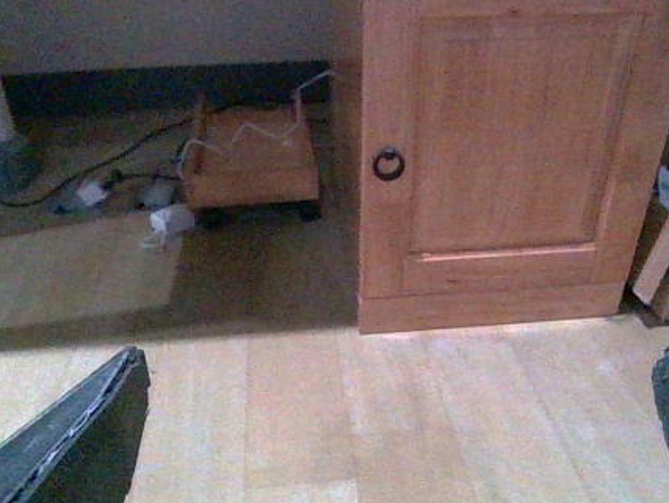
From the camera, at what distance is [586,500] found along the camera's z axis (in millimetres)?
694

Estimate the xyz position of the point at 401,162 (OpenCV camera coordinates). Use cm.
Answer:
(8.6, -11.4, 79.1)

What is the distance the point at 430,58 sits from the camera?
72.3cm

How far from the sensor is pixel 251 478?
733mm

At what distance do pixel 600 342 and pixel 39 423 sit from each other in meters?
0.93

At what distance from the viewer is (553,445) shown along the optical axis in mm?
759

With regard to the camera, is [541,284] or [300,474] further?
[541,284]

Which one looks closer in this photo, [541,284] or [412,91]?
[412,91]

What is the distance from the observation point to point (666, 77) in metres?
0.76

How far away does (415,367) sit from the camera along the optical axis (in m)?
0.88

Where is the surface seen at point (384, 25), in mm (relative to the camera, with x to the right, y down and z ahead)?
(57, -256, 698)

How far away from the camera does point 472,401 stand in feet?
2.70

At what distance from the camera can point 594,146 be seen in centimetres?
80.0

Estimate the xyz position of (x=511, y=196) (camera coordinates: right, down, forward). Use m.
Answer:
(0.237, -0.074, 0.828)

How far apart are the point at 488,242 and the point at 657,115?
0.27 m

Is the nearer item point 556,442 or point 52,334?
point 556,442

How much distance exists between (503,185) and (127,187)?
869 millimetres

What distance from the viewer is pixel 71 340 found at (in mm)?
953

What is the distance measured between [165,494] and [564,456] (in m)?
0.47

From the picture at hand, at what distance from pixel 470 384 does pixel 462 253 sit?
0.590ft

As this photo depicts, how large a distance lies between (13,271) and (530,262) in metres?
0.88
